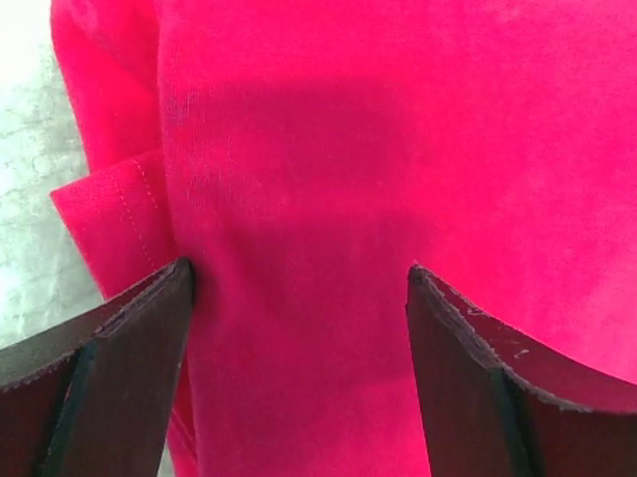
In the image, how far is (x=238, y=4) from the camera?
13.1 centimetres

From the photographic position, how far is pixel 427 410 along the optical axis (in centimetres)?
12.5

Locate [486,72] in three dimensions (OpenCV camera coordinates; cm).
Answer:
(4.9, -4.8, 15.6)

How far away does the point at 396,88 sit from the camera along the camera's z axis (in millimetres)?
149

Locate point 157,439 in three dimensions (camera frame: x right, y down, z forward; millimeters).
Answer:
(-36, 45, 123)

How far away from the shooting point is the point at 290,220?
0.15 m

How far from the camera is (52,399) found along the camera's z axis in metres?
0.08

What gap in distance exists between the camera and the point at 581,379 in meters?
0.08

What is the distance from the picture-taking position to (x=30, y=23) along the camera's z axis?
0.451 ft

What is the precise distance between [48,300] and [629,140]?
189 millimetres

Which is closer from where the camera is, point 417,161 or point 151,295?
point 151,295

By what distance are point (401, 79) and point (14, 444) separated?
0.12 m

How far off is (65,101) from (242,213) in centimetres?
5.7

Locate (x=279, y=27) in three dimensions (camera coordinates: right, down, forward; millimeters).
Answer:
(-10, -53, 135)

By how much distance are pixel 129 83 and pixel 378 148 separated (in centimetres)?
6.8

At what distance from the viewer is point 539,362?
84mm

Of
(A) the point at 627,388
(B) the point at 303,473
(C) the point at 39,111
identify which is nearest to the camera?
(A) the point at 627,388

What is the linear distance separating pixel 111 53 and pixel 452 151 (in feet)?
0.32

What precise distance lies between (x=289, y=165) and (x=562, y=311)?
0.11 metres

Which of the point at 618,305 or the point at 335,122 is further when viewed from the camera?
the point at 618,305

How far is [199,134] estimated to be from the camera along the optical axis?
0.14m

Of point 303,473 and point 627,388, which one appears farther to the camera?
point 303,473

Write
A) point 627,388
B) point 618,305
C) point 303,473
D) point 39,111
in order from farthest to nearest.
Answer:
point 618,305 → point 303,473 → point 39,111 → point 627,388
